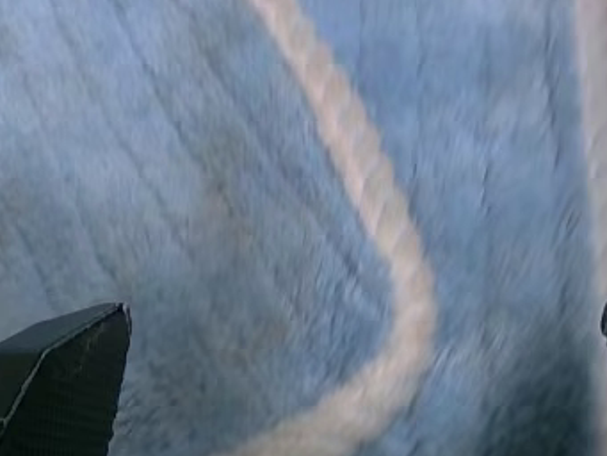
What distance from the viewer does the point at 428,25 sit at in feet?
0.436

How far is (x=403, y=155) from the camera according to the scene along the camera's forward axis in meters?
0.121

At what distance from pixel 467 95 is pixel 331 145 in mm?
26

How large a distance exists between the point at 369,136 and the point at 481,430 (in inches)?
2.07

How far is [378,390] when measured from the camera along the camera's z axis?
10.2cm

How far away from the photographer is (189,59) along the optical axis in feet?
0.450

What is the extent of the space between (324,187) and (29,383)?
63 mm

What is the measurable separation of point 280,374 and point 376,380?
0.047ft

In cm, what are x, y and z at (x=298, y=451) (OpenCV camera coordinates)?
(-0.1, 3.2, 9.9)

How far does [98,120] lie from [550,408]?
0.312ft

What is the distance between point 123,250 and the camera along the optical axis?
12.2 centimetres

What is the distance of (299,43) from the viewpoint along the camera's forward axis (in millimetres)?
133

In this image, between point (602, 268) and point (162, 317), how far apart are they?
7.1cm

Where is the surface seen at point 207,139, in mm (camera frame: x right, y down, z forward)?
(-17, -16, 128)

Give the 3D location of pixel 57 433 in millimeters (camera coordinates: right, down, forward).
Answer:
(-26, 22, 74)

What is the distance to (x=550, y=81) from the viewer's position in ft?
0.415

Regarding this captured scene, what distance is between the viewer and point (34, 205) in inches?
5.09

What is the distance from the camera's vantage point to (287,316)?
10.9cm
